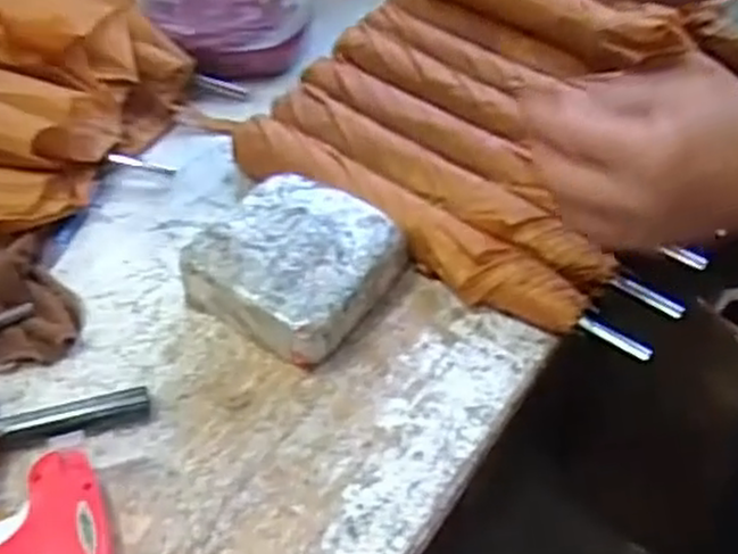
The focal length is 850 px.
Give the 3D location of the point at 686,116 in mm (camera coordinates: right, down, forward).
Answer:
(147, -74, 414)

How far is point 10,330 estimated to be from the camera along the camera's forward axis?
1.887 feet

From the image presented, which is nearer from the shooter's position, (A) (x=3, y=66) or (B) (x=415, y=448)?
(B) (x=415, y=448)

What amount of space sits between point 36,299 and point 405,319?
26.3 cm

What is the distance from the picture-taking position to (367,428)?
547 millimetres

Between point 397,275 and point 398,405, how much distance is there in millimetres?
102

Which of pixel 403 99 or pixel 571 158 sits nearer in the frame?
pixel 571 158

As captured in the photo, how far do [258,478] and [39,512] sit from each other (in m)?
0.132

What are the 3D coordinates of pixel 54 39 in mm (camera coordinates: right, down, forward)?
(-257, -193, 683)

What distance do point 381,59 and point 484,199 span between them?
0.168 meters

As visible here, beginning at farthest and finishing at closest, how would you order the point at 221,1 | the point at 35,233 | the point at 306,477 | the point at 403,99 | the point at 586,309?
the point at 221,1
the point at 403,99
the point at 35,233
the point at 586,309
the point at 306,477

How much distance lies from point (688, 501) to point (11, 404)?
959 mm

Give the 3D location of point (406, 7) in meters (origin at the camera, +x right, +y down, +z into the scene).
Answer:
(0.032, -0.239, 0.778)

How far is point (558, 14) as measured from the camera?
0.738 meters

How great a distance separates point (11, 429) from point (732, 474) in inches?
35.99

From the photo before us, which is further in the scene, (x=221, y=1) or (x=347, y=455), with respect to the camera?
(x=221, y=1)

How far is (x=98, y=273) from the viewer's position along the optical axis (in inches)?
24.72

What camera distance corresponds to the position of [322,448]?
0.535 metres

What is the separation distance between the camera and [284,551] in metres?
0.490

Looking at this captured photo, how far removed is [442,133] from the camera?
2.223 feet

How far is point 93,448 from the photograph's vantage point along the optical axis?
524mm

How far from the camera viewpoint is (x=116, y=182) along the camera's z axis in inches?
27.09

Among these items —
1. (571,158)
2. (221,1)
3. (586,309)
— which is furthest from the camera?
(221,1)
